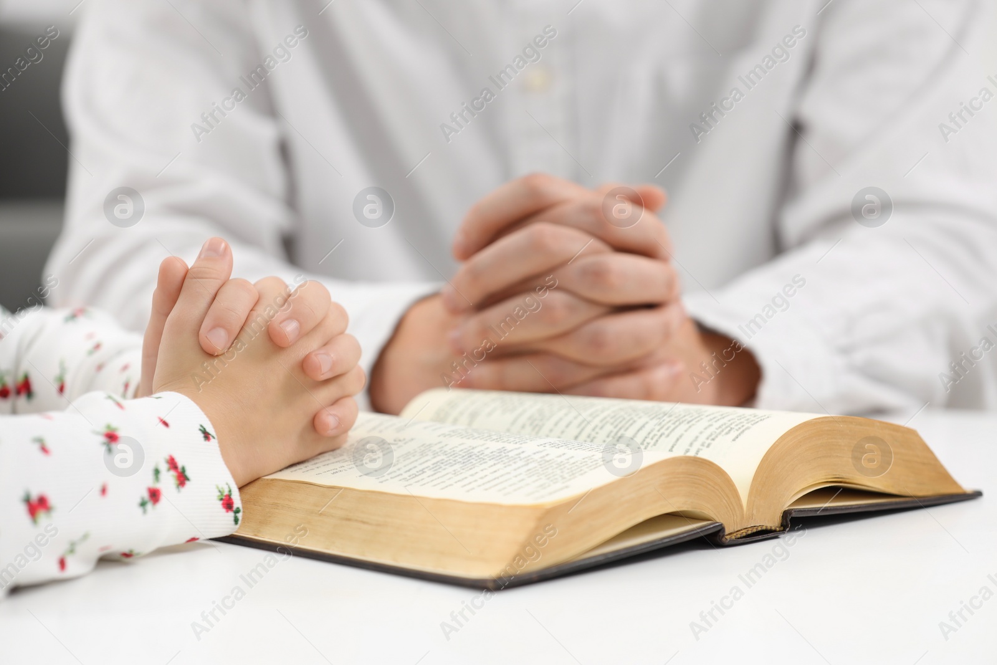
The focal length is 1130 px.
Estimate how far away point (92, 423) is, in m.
0.435
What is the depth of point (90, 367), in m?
0.584
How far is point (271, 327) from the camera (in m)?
0.492
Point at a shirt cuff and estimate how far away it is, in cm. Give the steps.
Pixel: (179, 473)
Opposite edges: (154, 395), (200, 538)
Size in pixels = √((200 − 154)² + (538 − 395)²) = 150 px
Actual size ≈ 6.0 cm
Depth = focal length × actual size / size in pixels = 1130 × 6.0 / 150 = 45.2 cm
